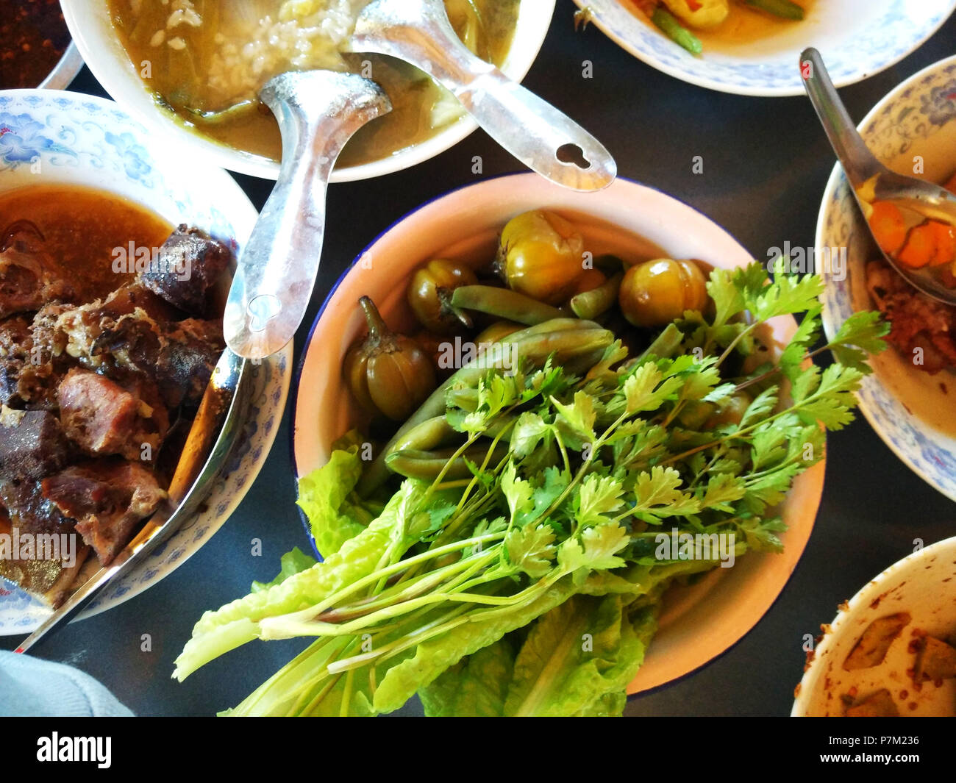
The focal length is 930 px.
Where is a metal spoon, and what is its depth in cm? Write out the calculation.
Position in the image: (182, 483)
Edge pixels: (21, 652), (248, 362)
Size in the image = √((248 - 21)² + (652 - 362)²) = 368 px
Physical size ≈ 14.6 cm
Depth = focal length · physical size / size in the image = 930 · 14.6 / 368 = 36.9 cm
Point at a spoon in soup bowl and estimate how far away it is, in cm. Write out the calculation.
Position in the image: (295, 206)
Edge pixels: (248, 357), (334, 73)
Size in the image = √((334 - 248)² + (357 - 73)²) = 297 px
Physical size ≈ 11.1 cm
Depth = focal length · physical size / size in the image = 930 · 11.1 / 297 = 34.8 cm
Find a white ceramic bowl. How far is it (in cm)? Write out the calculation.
Position in the image: (606, 231)
Edge pixels: (400, 220), (778, 591)
Size in the image = √((778 - 400)² + (591 - 220)²) = 530 px
Physical size ≈ 21.5 cm
Depth = focal length · physical size / size in the image = 930 · 21.5 / 530 = 37.7 cm
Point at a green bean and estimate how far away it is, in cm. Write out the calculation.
Position in the image: (472, 372)
Edge pixels: (357, 487), (593, 322)
Size in the image = √((593 - 357)² + (487 - 322)²) = 288 px
Physical size ≈ 11.3 cm
Depth = focal length · physical size / size in the image = 930 · 11.3 / 288 = 36.5 cm
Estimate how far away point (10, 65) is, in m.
0.428
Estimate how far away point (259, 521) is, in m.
0.417
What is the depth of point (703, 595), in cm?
37.8
